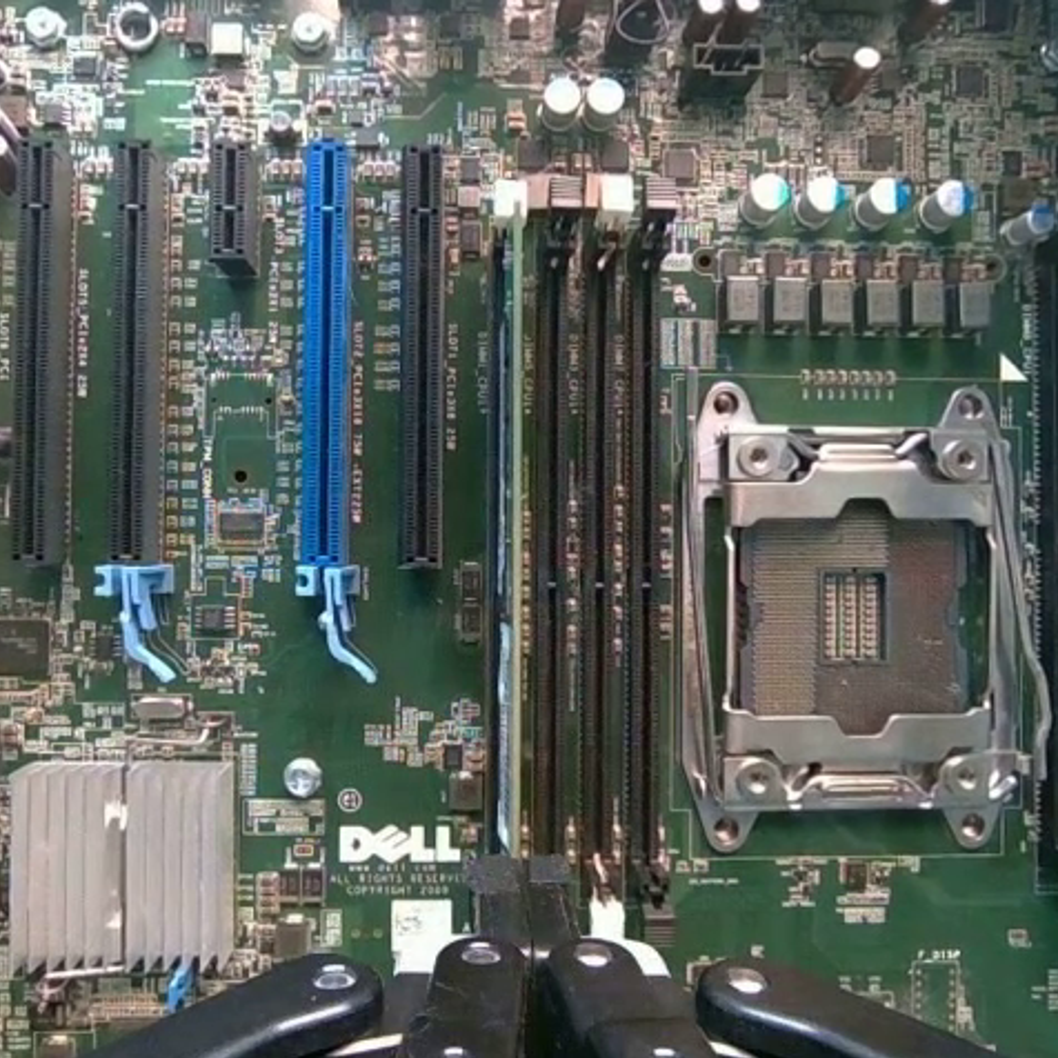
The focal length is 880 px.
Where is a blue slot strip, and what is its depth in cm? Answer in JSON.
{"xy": [321, 356], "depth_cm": 18.7}
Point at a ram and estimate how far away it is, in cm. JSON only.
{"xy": [505, 559], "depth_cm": 19.1}
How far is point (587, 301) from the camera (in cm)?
19.5
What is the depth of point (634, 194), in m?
0.197
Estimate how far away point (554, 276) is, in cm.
19.4
